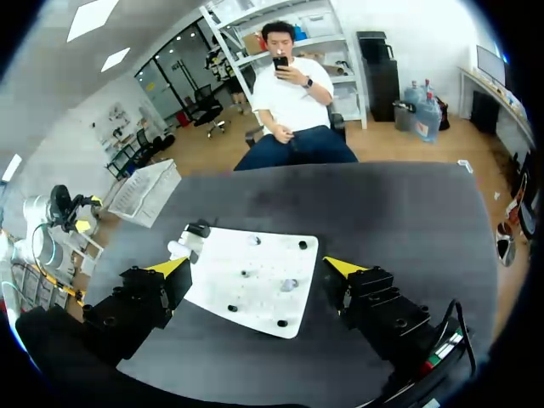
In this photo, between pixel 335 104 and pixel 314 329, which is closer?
pixel 314 329

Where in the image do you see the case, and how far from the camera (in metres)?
(180, 248), 0.302 metres

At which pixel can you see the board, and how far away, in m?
(256, 293), 0.242 m

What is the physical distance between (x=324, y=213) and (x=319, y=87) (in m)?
0.916

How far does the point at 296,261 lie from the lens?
0.255 meters

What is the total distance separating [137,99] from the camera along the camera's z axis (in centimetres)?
363.0

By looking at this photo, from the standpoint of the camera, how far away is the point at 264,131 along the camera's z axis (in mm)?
1094

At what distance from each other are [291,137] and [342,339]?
0.921 meters

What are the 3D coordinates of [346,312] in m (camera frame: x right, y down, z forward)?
(0.040, 0.054, 0.065)

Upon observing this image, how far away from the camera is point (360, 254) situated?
0.740ft

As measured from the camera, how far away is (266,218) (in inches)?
13.40

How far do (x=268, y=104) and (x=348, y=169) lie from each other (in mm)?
907

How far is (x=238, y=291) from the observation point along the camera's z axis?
0.255 m

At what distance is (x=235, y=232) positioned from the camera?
337 millimetres

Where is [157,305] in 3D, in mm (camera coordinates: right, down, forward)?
(-46, 47, 59)

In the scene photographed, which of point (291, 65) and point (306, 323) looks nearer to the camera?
point (306, 323)

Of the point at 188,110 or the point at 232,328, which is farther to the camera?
the point at 188,110

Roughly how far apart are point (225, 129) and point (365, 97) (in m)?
2.281

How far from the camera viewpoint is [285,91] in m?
0.943
